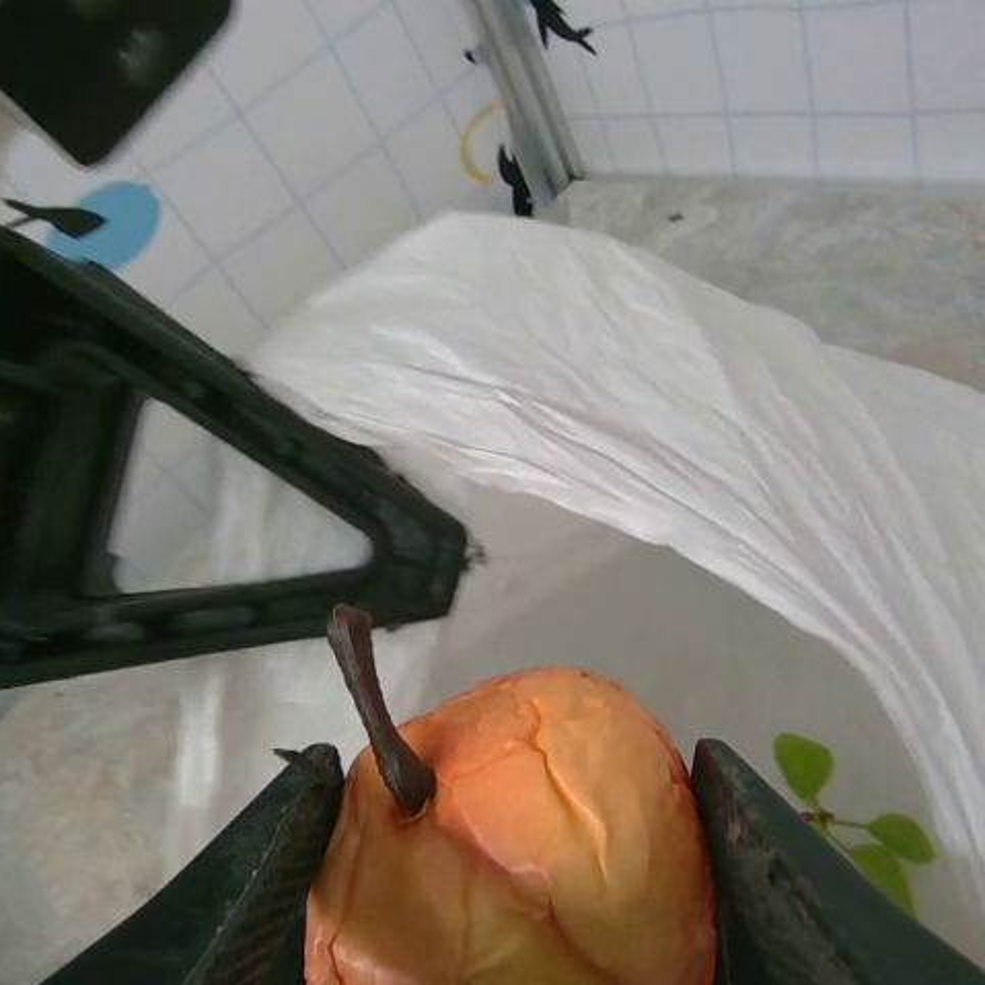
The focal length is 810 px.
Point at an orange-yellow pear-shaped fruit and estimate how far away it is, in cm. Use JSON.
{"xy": [554, 864], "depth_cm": 7.4}
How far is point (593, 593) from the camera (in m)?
0.414
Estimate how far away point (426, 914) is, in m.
0.074
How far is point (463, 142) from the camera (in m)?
0.726
